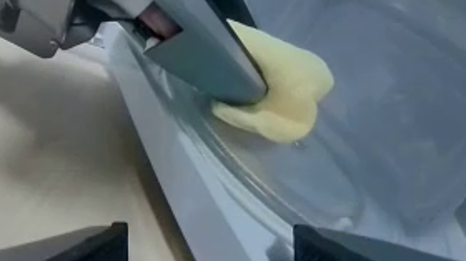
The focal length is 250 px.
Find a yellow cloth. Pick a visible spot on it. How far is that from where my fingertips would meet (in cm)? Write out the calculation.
Where the fingertips would meet: pixel (186, 219), depth ≈ 10.7 cm
Yellow cloth: pixel (280, 92), depth ≈ 14.8 cm
Forward = object depth - fingertip depth = 14.8 - 10.7 = 4.1 cm
Right of the fingertips ≈ 5.4 cm
Down from the fingertips ≈ -5.9 cm
Straight-line distance = √(forward² + right² + down²) = √(4.1² + 5.4² + (-5.9)²) = 9.0 cm
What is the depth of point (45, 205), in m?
0.107
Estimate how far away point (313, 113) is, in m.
0.148
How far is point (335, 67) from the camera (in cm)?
32.3
